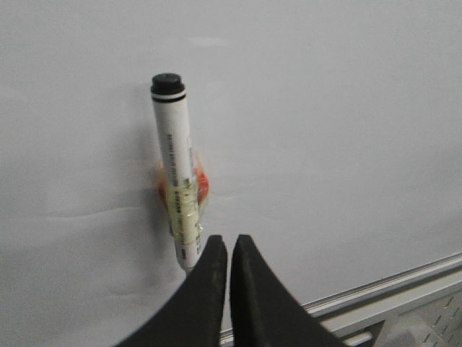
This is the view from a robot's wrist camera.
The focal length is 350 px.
Does the whiteboard @ (326, 103) lie left or right of the jaws? Return JSON. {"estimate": "right"}
left or right of the jaws: the marker @ (167, 90)
Return JSON. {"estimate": "left"}
How far in front of the end effector tip, along its axis, is the marker @ (167, 90)? Answer in centimetres. Return JSON. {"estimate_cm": 5.9}
In its own camera frame, must the tool tip rise or drop to point straight at the whiteboard @ (326, 103)? Return JSON. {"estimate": "up"}
if the hand moves 27 cm straight ahead, does it still fall short of the whiteboard @ (326, 103)
Return JSON. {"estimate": false}
